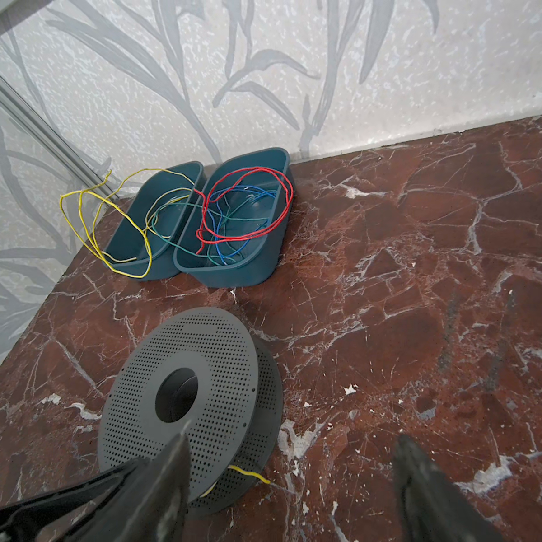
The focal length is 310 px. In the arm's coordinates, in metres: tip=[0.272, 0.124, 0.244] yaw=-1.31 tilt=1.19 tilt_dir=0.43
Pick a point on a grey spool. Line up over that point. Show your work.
Grey spool: at (200, 354)
Spot straight below the gripper: (390, 506)
Gap right in the image ~ -0.173 m
Gap up in the image ~ 0.133 m
Image right, in the arm's axes = (cos(yaw), sin(yaw)) = (cos(-1.31), sin(-1.31)) = (0.258, -0.966)
Image up, in the arm's axes = (-sin(yaw), cos(yaw)) = (0.966, 0.258)
Move = gap right * image right + gap up * image up = -0.173 * (0.258, -0.966) + 0.133 * (0.966, 0.258) = (0.084, 0.201) m
Target = tip + move = (0.272, 0.124) + (0.084, 0.201) = (0.356, 0.325) m
Length of the move = sqrt(0.084**2 + 0.201**2) = 0.218 m
Lined up already (within 0.02 m)? 0.218 >= 0.02, so no
